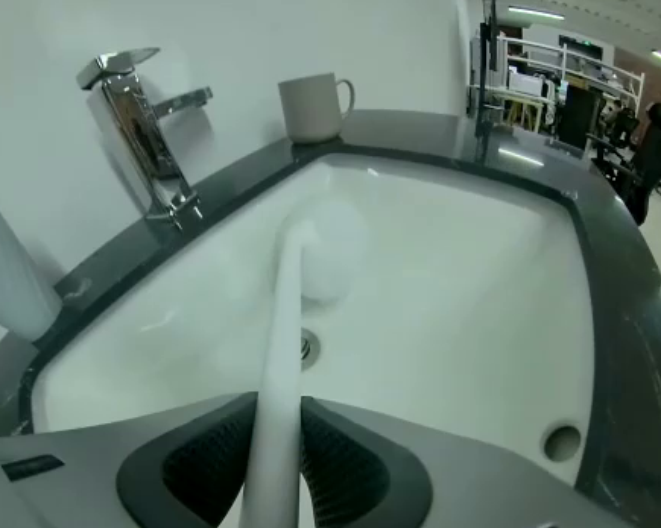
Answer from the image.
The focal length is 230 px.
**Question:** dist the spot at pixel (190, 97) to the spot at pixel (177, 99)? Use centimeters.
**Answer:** I get 1.8 cm.

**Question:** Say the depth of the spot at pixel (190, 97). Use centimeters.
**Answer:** Maybe 20.9 cm.

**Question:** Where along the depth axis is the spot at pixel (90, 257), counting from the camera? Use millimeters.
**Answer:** The spot at pixel (90, 257) sits about 194 mm away.

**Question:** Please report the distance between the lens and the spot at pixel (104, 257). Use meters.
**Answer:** It's 0.188 m away.

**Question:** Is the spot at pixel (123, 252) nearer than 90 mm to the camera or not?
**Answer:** no

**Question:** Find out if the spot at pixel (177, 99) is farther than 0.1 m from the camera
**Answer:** yes

